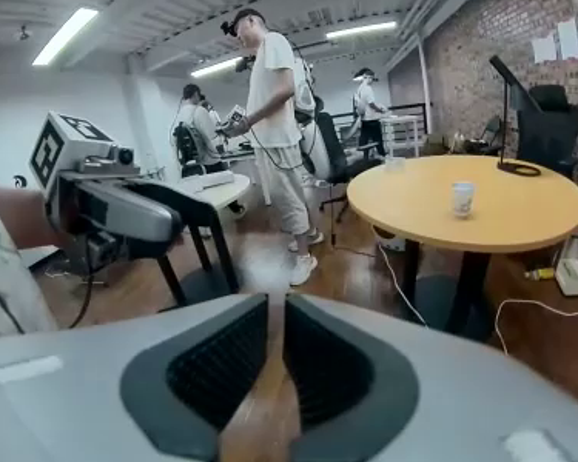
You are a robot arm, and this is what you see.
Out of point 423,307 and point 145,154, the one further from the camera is point 145,154.
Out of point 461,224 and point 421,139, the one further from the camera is point 421,139.
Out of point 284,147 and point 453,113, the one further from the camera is point 453,113.
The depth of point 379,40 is 392 centimeters.
